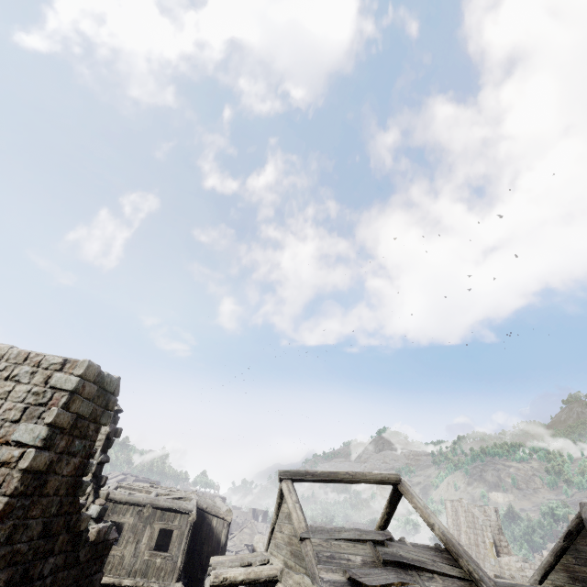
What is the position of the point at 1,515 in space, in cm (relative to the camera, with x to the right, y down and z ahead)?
(-571, 435, 573)

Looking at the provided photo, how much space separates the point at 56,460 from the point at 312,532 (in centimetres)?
708

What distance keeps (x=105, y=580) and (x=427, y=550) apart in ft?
46.1

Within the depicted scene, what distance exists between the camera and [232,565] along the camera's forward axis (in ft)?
37.6

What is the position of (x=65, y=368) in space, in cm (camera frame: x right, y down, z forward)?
(-568, 186, 732)

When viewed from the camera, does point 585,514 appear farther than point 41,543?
Yes

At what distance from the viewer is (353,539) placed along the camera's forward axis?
8.62 meters

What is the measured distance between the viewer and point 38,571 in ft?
22.7

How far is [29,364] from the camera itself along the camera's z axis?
7332 mm

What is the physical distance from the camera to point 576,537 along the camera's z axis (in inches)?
534

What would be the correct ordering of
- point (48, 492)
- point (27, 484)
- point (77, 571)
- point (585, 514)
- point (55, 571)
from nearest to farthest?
point (27, 484) < point (48, 492) < point (55, 571) < point (77, 571) < point (585, 514)

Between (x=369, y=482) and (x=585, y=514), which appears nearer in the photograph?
(x=369, y=482)

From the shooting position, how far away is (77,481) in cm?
773

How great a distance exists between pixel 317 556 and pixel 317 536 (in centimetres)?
75

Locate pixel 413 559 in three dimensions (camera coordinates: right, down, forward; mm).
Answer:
(3301, 7348, 8094)

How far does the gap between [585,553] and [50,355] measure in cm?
2253

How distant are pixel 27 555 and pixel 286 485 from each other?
7444mm

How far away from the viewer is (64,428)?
696 centimetres

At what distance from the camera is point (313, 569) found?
7.44 meters

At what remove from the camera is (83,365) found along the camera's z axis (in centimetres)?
732

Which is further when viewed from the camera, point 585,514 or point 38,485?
point 585,514

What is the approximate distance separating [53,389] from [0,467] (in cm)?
165

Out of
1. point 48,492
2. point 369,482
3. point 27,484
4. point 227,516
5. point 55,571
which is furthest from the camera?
point 227,516
